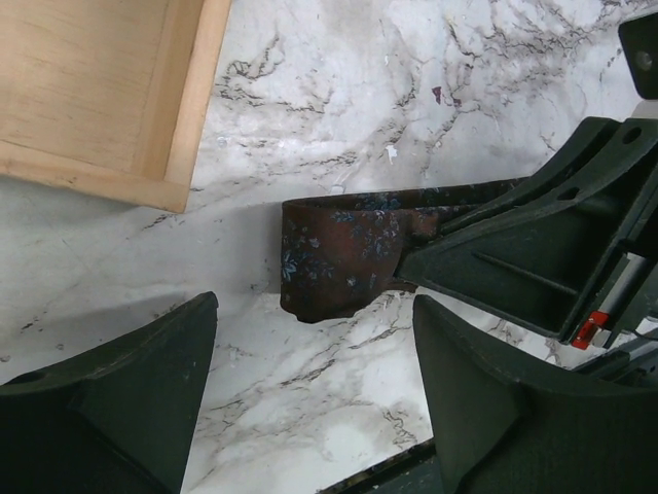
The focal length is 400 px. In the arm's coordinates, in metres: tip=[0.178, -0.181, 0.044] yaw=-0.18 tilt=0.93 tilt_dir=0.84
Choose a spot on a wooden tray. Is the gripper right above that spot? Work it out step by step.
Wooden tray: pixel (106, 79)
Going straight down, the gripper lands at: (314, 303)
Error right in the image ≈ -0.061 m
Error up in the image ≈ 0.076 m
Image right, in the arm's axes = (cos(yaw), sin(yaw)) = (cos(-0.18), sin(-0.18)) = (0.984, -0.179)
Image up, in the arm's axes = (-sin(yaw), cos(yaw)) = (0.179, 0.984)
Move = error right × image right + error up × image up = -0.061 × (0.984, -0.179) + 0.076 × (0.179, 0.984) = (-0.046, 0.086) m
Target = tip + move = (0.178, -0.181) + (-0.046, 0.086) = (0.132, -0.095) m
Distance to move = √((-0.046)² + 0.086²) = 0.098 m
Lined up (within 0.02 m)? 0.098 ≥ 0.02, so no
